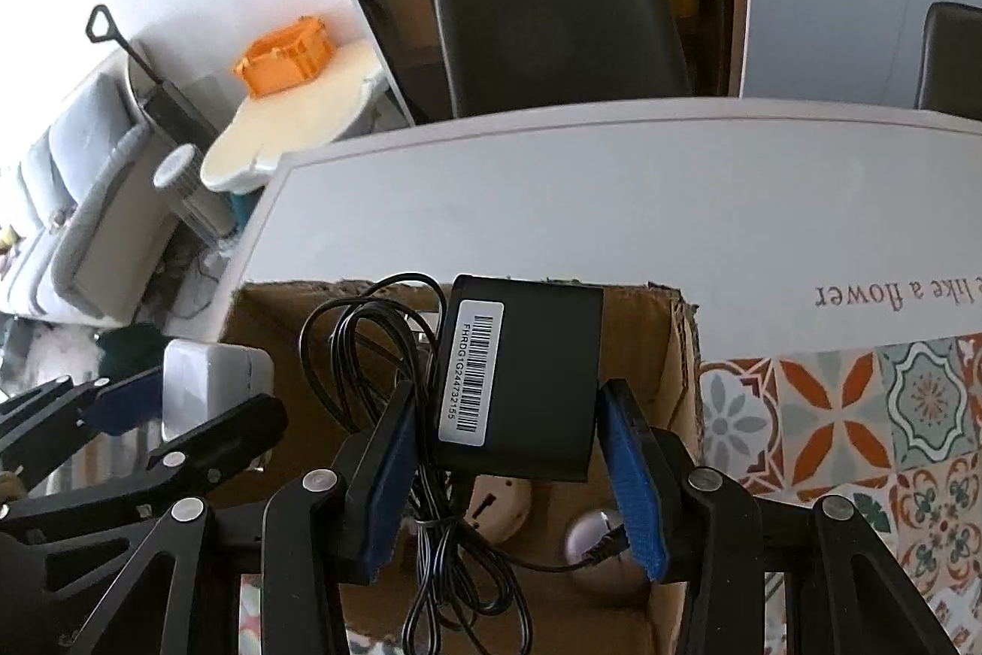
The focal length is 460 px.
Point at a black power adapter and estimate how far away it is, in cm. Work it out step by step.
Position in the image: (519, 352)
Edges: (509, 475), (526, 281)
Apparent size = sqrt((526 - 509)^2 + (475 - 281)^2) = 195 px
Actual size: about 4.9 cm
Distance from the camera = focal length * actual size / apparent size = 460 * 4.9 / 195 = 11.6 cm
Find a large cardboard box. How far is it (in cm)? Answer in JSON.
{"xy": [586, 640], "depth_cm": 16.4}
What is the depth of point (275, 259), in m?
0.47
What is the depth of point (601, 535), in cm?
22.4
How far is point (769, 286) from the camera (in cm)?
32.5
